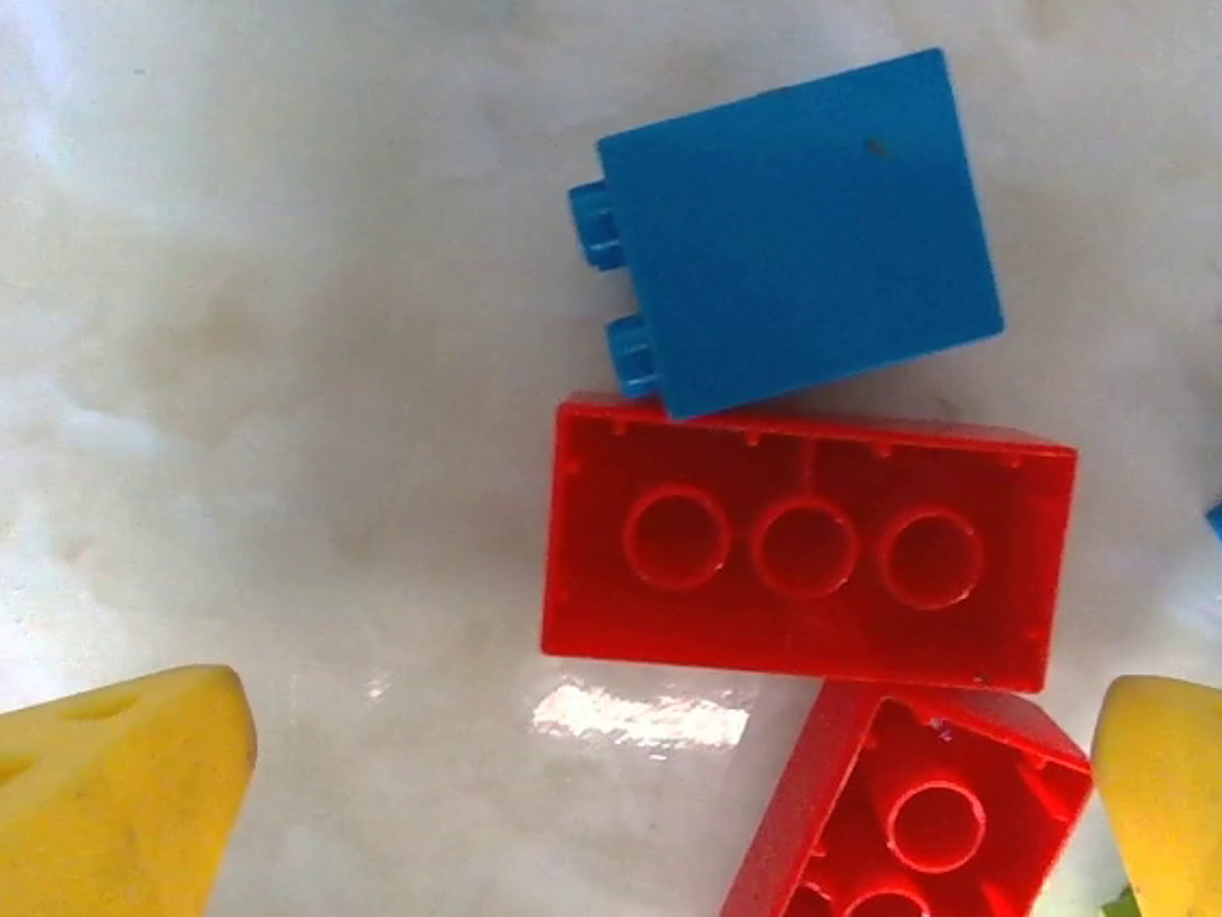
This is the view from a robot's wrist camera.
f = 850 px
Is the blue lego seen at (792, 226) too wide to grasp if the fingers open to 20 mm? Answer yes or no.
yes
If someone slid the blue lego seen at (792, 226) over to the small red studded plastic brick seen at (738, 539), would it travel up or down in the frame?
down
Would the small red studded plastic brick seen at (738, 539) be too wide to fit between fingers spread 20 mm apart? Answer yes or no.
yes
